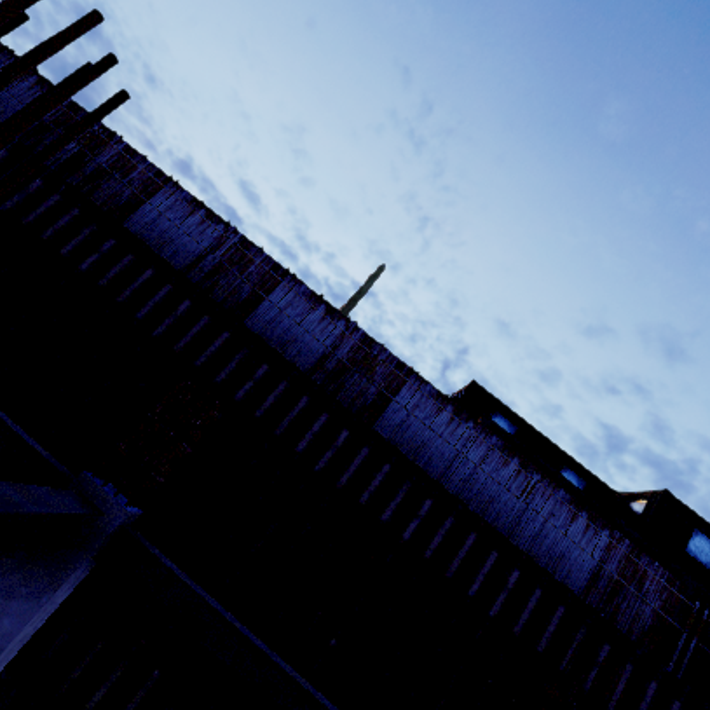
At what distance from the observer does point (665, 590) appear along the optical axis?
13.3 meters

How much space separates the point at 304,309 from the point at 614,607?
32.5 ft

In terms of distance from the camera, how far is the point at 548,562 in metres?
13.1

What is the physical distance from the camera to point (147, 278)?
10993mm

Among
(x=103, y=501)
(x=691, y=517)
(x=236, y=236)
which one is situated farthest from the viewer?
(x=691, y=517)

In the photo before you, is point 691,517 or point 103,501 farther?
point 691,517

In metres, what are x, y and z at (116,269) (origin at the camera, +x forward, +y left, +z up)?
(10.93, 4.71, 1.72)

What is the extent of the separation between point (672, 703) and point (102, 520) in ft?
34.1

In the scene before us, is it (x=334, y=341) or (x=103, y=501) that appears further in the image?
(x=334, y=341)

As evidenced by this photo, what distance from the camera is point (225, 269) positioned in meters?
13.9

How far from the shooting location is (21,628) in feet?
17.0

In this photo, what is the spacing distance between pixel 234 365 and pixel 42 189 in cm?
544

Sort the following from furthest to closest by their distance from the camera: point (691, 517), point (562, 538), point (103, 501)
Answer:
point (691, 517)
point (562, 538)
point (103, 501)

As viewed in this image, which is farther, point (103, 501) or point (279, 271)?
point (279, 271)

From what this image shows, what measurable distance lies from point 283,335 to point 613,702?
964cm

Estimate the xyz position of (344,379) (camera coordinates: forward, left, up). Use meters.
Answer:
(13.57, 0.26, -0.54)

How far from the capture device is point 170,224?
1397 centimetres

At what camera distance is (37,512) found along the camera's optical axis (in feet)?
12.8

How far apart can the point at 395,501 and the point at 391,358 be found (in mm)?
4259

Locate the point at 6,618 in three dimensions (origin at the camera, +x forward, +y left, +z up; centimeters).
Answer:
(518, 309, -230)

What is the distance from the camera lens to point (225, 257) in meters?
14.0

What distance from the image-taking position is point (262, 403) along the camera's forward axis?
10.7 meters

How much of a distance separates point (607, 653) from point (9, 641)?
9608 mm
